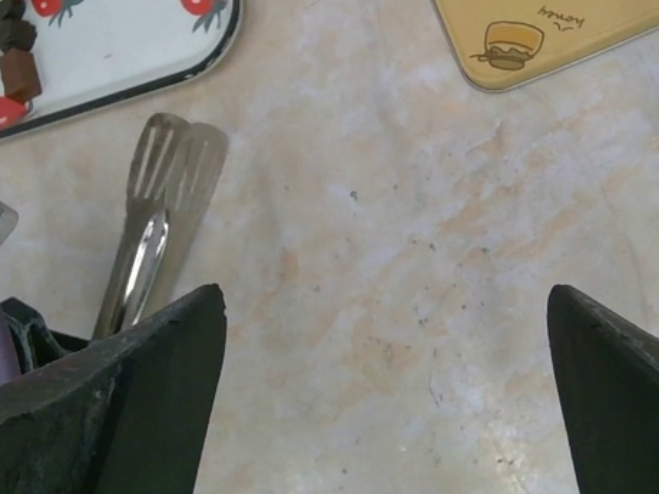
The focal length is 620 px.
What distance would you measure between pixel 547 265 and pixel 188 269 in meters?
0.22

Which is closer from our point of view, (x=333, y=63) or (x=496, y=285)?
(x=496, y=285)

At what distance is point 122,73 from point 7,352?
0.748 feet

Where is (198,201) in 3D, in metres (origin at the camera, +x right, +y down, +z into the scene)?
(-0.081, -0.030, 0.403)

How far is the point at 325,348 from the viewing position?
1.182ft

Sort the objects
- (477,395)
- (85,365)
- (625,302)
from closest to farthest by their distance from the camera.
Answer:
(85,365), (625,302), (477,395)

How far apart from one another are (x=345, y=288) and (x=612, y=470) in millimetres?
259

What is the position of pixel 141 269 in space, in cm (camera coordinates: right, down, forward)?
(-11.9, 1.4, 41.4)

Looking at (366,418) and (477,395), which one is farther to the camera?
(366,418)

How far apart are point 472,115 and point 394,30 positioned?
0.240ft

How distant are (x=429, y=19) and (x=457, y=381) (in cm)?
20.8

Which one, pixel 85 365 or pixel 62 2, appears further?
pixel 62 2

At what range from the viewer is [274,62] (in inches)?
15.52

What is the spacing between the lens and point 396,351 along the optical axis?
1.127 ft

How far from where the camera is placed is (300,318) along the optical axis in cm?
36.9

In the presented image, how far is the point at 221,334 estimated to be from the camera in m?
0.15

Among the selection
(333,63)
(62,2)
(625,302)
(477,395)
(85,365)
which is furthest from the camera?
(62,2)

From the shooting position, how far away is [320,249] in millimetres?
368

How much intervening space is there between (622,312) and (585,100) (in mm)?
113

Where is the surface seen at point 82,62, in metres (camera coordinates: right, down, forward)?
(-0.174, -0.132, 0.454)

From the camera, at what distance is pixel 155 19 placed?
0.43 m

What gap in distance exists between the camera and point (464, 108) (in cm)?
34.1

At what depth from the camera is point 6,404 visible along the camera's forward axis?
0.274ft
